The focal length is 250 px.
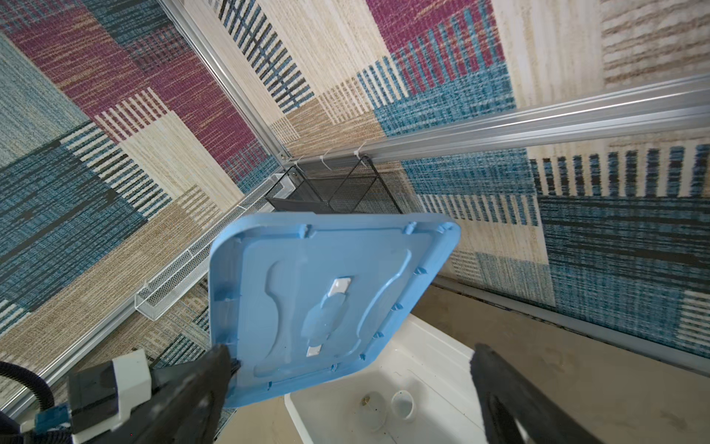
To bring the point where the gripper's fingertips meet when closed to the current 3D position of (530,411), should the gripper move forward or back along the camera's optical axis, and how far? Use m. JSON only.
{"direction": "back", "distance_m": 0.029}

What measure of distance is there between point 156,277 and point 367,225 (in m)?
0.631

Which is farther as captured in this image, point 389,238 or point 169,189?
point 169,189

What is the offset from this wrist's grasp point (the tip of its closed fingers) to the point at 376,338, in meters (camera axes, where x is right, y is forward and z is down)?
(0.042, 0.306, 0.129)

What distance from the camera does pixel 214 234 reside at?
2.215 ft

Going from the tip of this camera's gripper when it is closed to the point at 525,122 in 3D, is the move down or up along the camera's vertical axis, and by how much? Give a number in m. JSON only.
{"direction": "up", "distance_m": 0.147}

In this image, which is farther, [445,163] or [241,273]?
[445,163]

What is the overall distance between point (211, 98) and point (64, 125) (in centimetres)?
29.3

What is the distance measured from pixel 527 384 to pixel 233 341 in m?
0.260

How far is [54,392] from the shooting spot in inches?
21.18

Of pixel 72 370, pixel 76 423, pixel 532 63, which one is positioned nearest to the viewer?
pixel 76 423

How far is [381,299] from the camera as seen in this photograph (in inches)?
12.68

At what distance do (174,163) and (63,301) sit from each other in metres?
0.356

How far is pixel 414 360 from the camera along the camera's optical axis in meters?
0.536

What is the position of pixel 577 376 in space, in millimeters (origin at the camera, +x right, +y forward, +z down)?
(352, 388, 229)

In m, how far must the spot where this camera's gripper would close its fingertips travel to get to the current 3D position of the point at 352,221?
0.125

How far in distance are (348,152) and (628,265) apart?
45.6cm

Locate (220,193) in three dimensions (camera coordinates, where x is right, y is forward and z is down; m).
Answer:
(-0.369, 0.704, -0.067)

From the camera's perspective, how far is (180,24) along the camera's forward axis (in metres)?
0.608

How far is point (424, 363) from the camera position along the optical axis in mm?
518

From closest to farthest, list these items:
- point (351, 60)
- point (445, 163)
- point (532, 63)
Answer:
point (532, 63) → point (351, 60) → point (445, 163)

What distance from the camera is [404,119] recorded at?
0.412 metres

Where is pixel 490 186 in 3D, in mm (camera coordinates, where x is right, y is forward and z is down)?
(225, 404, -49)

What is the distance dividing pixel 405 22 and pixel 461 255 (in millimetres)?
441

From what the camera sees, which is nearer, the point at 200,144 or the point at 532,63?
the point at 532,63

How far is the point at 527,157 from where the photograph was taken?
335mm

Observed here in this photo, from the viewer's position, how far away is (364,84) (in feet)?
1.354
